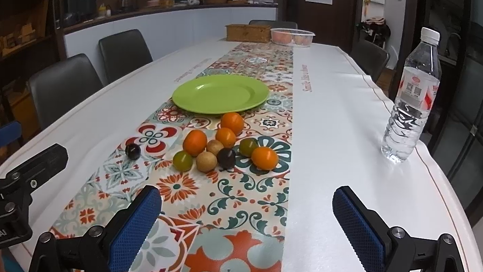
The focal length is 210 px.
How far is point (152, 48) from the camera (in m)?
1.45
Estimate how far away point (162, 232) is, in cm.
19.7
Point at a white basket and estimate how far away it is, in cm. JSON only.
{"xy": [282, 36], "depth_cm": 109.9}
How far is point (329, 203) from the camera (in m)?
0.23
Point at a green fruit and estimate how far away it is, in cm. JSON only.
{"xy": [182, 161], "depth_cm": 27.4}
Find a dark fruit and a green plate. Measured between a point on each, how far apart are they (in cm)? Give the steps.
Dark fruit: at (226, 156), depth ≈ 28.0 cm
Green plate: at (218, 93), depth ≈ 49.7 cm
Offset across the image ≈ 12.4 cm
Depth offset = 49.7 - 28.0 = 21.7 cm
Straight-line distance = sqrt(offset across the image^2 + depth offset^2) = sqrt(12.4^2 + 21.7^2) = 25.0 cm
